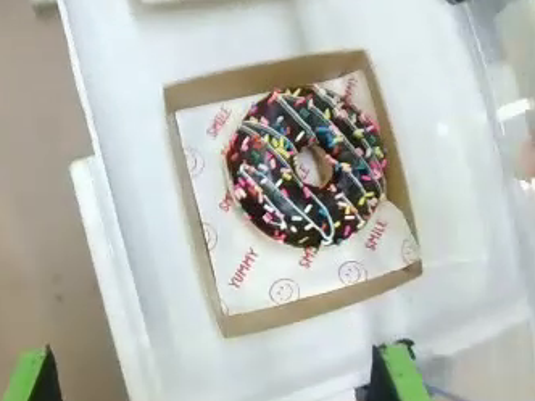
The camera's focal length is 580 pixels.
Q1. width of the donut located at (289, 123)?
1. 3.5 inches 2. 7.2 inches 3. 0.8 inches 4. 1.7 inches
A1. 1

Q2. Compute the depth of the donut located at (289, 123) in camera coordinates.
1. 20.2 inches 2. 12.3 inches
A2. 2

